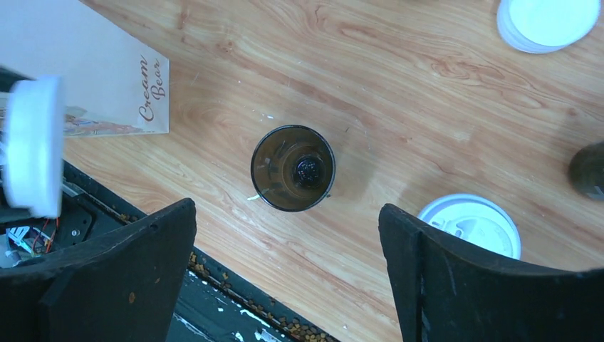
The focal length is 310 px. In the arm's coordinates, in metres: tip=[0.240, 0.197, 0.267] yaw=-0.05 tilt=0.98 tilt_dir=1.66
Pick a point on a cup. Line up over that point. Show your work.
Cup: at (292, 157)
Spot straight below the gripper: (337, 200)
Offset right in the image ≈ -0.055 m
Offset up in the image ≈ 0.057 m
Image right, in the arm's axes = (cos(yaw), sin(yaw)) = (cos(-0.05), sin(-0.05)) = (0.999, -0.050)
Image up, in the arm's axes = (-sin(yaw), cos(yaw)) = (0.050, 0.999)
Move = offset right × image right + offset up × image up = -0.055 × (0.999, -0.050) + 0.057 × (0.050, 0.999) = (-0.052, 0.060) m
Goal = tip + move = (0.240, 0.197) + (-0.052, 0.060) = (0.188, 0.257) m
Length of the move = √((-0.052)² + 0.060²) = 0.079 m
Lined up already (within 0.02 m)? 0.079 ≥ 0.02, so no
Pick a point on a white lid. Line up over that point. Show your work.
White lid: at (462, 214)
Spot straight below the gripper: (337, 200)
Offset right in the image ≈ 0.119 m
Offset up in the image ≈ -0.011 m
Image right, in the arm's axes = (cos(yaw), sin(yaw)) = (cos(-0.05), sin(-0.05)) = (0.999, -0.050)
Image up, in the arm's axes = (-sin(yaw), cos(yaw)) = (0.050, 0.999)
Move = offset right × image right + offset up × image up = 0.119 × (0.999, -0.050) + (-0.011) × (0.050, 0.999) = (0.118, -0.017) m
Goal = tip + move = (0.240, 0.197) + (0.118, -0.017) = (0.358, 0.180) m
Length of the move = √(0.118² + (-0.017)²) = 0.119 m
Lined up already (within 0.02 m)? 0.119 ≥ 0.02, so no
